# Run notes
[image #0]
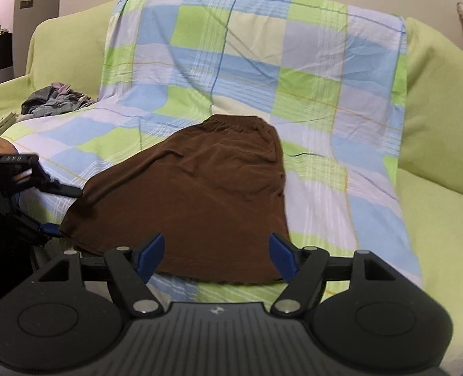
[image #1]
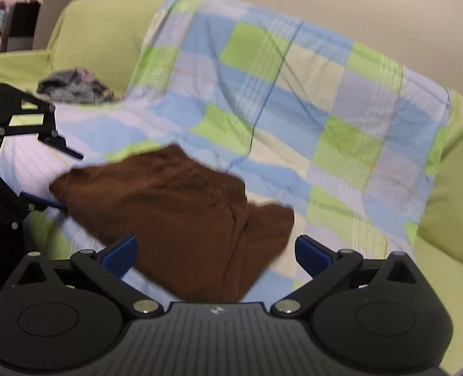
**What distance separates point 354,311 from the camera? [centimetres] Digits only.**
5.3

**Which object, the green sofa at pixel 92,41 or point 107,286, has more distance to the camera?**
green sofa at pixel 92,41

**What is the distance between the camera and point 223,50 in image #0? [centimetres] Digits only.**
58.9

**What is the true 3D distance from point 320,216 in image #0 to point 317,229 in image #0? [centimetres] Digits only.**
3.1

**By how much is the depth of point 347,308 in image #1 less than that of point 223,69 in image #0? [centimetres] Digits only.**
55.7

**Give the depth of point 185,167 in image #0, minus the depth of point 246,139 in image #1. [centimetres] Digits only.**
-26.5

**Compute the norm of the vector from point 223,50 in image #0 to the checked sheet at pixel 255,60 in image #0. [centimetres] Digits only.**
9.4

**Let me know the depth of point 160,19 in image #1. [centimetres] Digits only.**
65.4

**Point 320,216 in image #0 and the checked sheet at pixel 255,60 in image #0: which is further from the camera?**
checked sheet at pixel 255,60 in image #0

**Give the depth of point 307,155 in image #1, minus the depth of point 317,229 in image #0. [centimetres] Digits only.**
25.7

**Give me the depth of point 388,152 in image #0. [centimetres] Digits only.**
51.4

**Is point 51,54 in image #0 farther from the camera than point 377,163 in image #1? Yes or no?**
yes

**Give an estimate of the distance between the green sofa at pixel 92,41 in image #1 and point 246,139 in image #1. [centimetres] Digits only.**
82.8

